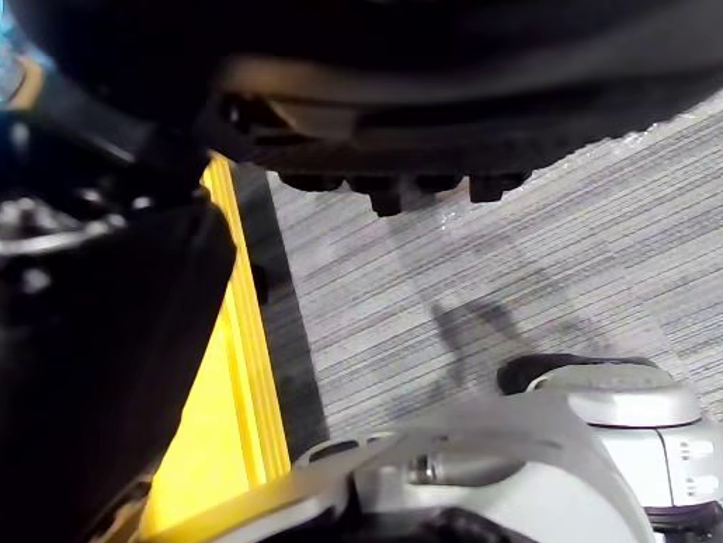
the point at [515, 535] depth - 103 mm
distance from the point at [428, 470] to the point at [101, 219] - 107 mm
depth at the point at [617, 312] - 532 mm
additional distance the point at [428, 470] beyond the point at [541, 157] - 47 mm
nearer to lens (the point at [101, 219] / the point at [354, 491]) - The point at [101, 219]
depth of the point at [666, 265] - 521 mm
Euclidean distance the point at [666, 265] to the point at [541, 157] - 569 mm
